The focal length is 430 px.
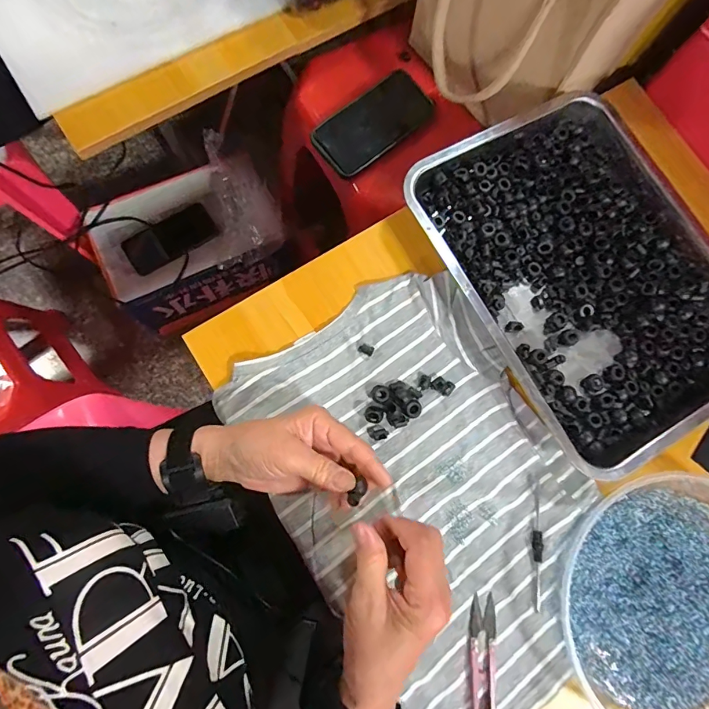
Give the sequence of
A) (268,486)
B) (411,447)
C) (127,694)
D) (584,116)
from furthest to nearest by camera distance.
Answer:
(584,116) → (411,447) → (268,486) → (127,694)

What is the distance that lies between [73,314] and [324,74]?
78.5 cm

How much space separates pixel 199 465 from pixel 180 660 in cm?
13.9

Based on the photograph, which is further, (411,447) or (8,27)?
(8,27)

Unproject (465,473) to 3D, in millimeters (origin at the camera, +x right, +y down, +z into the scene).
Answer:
(104, 112, 408)

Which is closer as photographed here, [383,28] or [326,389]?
[326,389]

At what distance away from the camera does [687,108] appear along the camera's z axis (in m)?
0.475

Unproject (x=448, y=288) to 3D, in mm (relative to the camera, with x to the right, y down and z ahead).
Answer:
(96, -68, 441)

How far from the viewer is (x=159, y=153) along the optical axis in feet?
3.565

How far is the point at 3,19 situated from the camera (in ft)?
1.746

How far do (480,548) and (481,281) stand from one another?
25.5cm

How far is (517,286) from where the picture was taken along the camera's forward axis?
1.456 feet

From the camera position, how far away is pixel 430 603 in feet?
0.957

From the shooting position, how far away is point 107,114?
542 mm

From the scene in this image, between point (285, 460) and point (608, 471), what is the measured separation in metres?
0.282

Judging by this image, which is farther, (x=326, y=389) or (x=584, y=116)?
(x=584, y=116)

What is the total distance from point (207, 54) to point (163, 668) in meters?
0.639

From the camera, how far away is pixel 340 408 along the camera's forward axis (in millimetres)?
412

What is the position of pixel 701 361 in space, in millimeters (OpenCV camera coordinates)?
(347, 7, 432)

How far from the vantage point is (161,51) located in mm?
524

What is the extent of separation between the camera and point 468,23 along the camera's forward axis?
1.636ft

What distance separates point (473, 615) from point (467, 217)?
1.247 ft

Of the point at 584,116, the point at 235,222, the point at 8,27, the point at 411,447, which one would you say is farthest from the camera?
the point at 235,222
